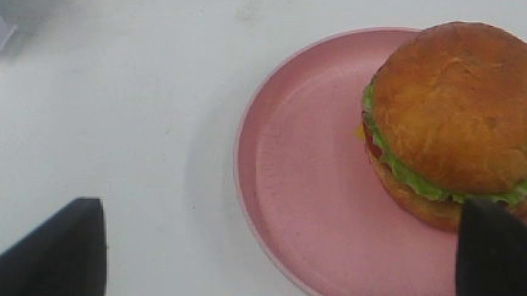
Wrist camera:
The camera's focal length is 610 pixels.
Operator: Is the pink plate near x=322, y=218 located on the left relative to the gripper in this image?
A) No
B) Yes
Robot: A) No
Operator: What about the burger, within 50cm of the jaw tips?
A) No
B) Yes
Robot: B) Yes
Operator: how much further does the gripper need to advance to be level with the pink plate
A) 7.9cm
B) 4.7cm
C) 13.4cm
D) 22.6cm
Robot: D) 22.6cm
